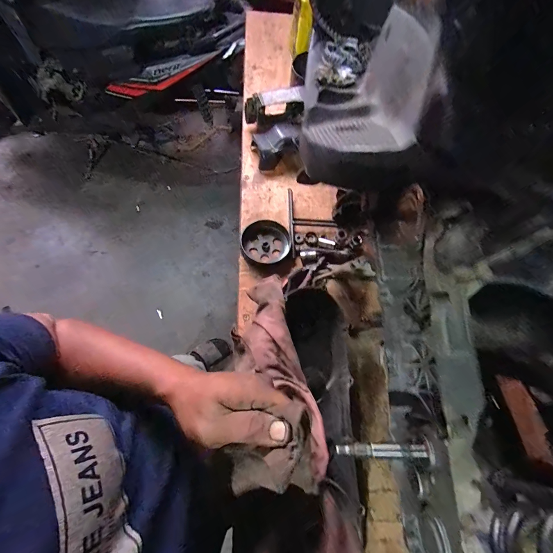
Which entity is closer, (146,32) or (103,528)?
(103,528)

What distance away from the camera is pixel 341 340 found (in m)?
0.55

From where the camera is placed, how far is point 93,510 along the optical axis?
7.55 inches

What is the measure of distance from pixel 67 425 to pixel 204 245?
1.38 m

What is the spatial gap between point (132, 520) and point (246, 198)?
66.2 cm

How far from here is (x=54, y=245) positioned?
1.55 m

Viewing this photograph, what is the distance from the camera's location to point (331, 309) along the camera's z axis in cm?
60.2

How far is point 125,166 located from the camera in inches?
64.61

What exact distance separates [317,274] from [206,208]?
1186mm

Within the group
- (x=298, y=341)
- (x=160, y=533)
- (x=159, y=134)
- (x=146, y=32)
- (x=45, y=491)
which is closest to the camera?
(x=45, y=491)

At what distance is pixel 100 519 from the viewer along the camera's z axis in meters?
0.20

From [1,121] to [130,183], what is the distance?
25.48 inches

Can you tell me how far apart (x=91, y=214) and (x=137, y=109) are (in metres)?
0.61

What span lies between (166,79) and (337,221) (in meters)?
1.09

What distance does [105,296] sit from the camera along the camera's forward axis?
1.38 meters

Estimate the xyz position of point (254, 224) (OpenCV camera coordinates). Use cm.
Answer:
(-5.2, -12.4, 70.2)

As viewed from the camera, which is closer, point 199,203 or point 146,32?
point 146,32

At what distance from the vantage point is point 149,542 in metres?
0.22

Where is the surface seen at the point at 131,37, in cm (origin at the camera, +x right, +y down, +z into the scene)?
(-56.9, -93.8, 115.2)

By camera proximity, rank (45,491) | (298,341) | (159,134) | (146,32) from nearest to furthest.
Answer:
1. (45,491)
2. (298,341)
3. (146,32)
4. (159,134)

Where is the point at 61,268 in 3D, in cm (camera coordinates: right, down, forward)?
(-103.5, -3.9, 140.9)

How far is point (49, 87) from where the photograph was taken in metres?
1.35

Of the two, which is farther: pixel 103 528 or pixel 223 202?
pixel 223 202
